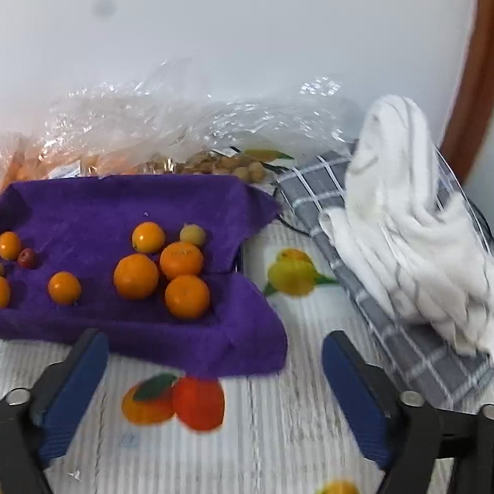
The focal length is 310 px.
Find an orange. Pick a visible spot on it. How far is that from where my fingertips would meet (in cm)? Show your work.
Where the fingertips would meet: at (217, 336), depth ≈ 12.9 cm
Orange: at (136, 276), depth ≈ 27.5 cm
Forward = object depth − fingertip depth = 27.5 − 12.9 = 14.6 cm
Right of the fingertips ≈ -7.1 cm
Down from the fingertips ≈ -1.3 cm
Straight-line distance = √(forward² + right² + down²) = √(14.6² + (-7.1)² + (-1.3)²) = 16.3 cm
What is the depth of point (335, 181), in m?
0.35
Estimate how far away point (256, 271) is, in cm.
31.9
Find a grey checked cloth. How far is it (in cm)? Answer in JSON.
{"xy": [419, 361], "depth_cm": 21.4}
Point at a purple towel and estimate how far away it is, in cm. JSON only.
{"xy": [77, 223], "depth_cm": 36.7}
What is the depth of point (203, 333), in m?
0.23
